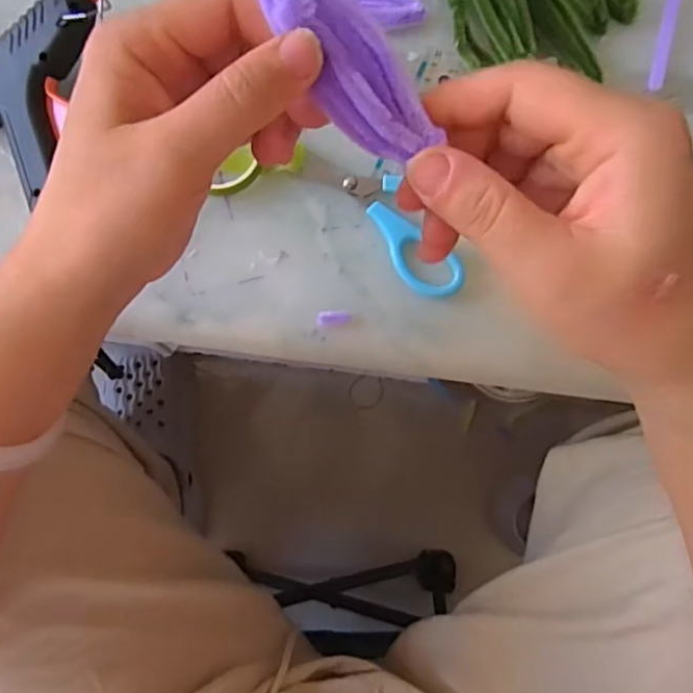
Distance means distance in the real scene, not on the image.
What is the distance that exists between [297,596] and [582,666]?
32.6 cm

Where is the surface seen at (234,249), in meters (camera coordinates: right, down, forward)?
(-0.065, -0.057, 0.331)

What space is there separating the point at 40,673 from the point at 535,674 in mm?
295

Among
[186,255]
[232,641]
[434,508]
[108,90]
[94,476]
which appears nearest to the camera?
[108,90]

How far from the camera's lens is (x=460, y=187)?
7.14 inches

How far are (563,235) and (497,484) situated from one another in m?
0.64

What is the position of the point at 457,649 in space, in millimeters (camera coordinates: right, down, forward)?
(76, 215, 457)

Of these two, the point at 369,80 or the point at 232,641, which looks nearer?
the point at 369,80

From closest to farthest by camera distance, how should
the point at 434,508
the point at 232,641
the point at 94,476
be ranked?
the point at 94,476 → the point at 232,641 → the point at 434,508

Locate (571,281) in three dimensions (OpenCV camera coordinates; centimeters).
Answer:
(6.3, -2.0, 17.7)

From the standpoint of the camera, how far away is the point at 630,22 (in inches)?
13.58

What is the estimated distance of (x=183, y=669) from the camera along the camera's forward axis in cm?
40.0

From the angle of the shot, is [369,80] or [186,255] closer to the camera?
[369,80]

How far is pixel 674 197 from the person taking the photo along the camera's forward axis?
0.559ft

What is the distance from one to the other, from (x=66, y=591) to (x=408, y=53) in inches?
14.57

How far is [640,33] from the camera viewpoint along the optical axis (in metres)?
0.34

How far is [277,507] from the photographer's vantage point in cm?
83.7

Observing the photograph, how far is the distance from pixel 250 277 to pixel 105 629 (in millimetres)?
226

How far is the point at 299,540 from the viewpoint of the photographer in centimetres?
79.7

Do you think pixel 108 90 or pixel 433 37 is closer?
pixel 108 90

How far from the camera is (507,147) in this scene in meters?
0.21

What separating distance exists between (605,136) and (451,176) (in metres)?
0.04

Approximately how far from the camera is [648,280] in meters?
0.17
